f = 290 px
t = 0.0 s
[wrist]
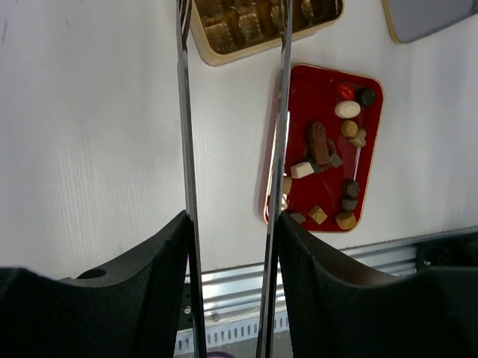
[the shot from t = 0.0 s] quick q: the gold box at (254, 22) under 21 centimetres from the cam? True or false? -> False
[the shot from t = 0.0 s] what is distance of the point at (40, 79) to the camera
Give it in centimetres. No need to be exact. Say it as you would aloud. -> Thirty-four centimetres
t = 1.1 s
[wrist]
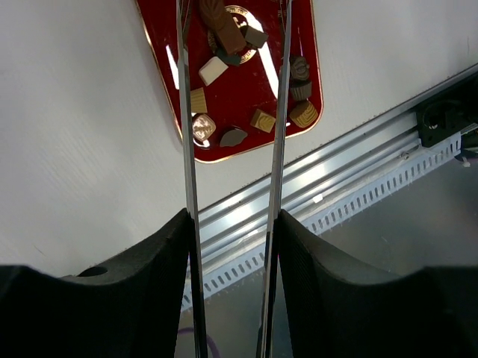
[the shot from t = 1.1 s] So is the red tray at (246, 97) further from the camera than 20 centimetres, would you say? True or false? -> True
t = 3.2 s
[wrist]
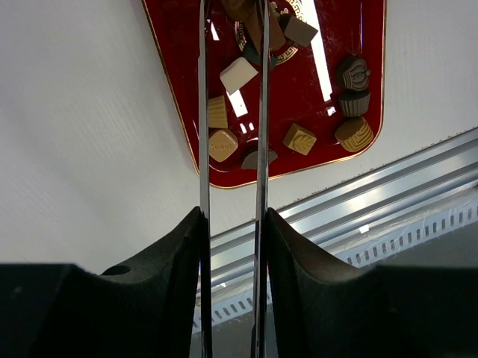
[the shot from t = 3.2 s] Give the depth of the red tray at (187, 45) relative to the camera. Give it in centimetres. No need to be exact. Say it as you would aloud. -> Twenty-two centimetres
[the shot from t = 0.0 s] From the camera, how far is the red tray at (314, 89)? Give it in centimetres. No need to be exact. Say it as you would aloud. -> Forty-two centimetres
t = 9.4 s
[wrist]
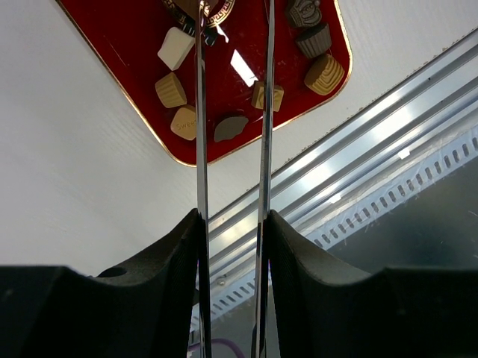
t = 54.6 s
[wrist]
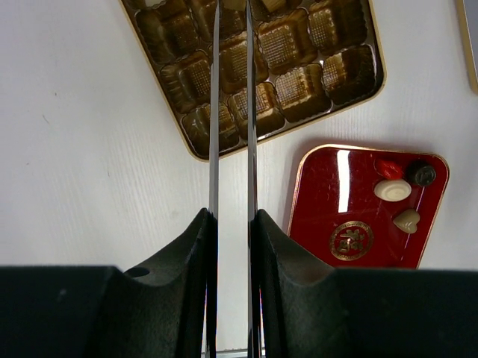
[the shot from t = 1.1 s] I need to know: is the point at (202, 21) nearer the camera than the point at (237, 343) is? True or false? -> True
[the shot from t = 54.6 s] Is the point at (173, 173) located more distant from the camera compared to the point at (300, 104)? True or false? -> True
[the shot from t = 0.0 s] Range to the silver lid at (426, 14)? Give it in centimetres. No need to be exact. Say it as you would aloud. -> Forty-five centimetres
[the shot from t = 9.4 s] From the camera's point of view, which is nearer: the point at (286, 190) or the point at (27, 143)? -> The point at (27, 143)
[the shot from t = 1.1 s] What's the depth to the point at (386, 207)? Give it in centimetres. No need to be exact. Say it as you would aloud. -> Forty-six centimetres
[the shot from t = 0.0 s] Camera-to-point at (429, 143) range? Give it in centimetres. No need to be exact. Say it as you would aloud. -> Fifty centimetres
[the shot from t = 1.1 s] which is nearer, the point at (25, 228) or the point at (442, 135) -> The point at (25, 228)
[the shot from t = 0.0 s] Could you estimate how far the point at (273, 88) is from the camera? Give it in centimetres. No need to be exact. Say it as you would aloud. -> Forty-one centimetres
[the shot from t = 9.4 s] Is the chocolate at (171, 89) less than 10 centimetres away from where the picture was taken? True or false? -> False
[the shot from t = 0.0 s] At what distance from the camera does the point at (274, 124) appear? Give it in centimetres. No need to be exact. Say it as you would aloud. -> Forty-two centimetres
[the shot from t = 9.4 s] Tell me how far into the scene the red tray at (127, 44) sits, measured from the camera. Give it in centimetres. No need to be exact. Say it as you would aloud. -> Twenty-two centimetres
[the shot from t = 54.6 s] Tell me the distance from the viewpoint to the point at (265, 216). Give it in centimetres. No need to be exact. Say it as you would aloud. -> Thirteen centimetres
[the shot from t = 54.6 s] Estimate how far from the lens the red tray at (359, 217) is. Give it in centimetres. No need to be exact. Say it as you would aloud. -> Thirty-five centimetres
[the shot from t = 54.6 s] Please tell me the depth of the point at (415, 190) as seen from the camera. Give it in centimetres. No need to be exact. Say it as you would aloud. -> Thirty-four centimetres
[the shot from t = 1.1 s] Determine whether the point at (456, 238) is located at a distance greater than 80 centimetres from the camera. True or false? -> False
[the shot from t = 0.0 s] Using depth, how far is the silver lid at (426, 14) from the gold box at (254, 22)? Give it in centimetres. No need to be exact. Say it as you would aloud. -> Twenty-nine centimetres
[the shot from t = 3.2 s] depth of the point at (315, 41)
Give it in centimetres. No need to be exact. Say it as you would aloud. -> Twenty-three centimetres
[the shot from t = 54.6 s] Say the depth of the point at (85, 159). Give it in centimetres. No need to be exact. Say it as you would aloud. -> Thirty-one centimetres
